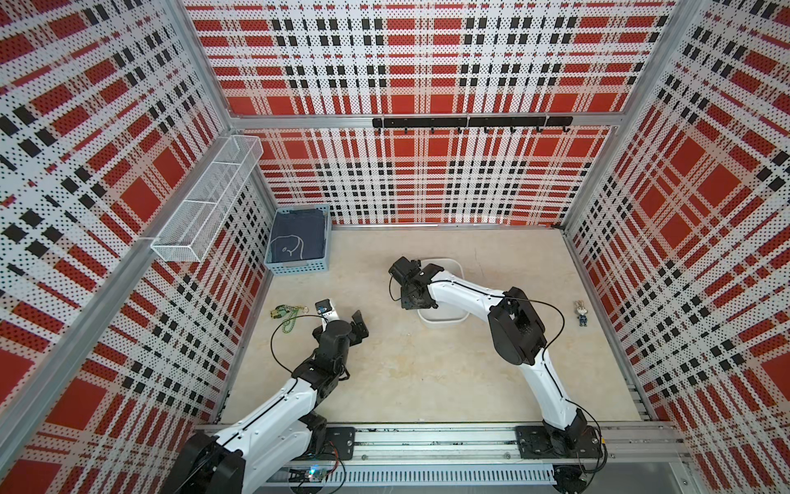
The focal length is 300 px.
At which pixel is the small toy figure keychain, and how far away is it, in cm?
(580, 310), 96.4 cm
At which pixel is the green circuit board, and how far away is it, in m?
(317, 475), 0.698 m
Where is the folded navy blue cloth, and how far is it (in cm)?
(297, 236), 109.6 cm
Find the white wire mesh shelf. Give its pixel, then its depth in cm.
(190, 233), 70.2 cm
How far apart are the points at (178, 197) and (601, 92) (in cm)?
115.5
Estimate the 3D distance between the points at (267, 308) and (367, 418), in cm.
48.1
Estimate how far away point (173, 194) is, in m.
0.712
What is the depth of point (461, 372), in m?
0.867
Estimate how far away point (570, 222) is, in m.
1.224
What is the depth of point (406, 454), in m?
0.742
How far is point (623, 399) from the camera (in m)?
0.827
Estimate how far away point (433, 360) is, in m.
0.898
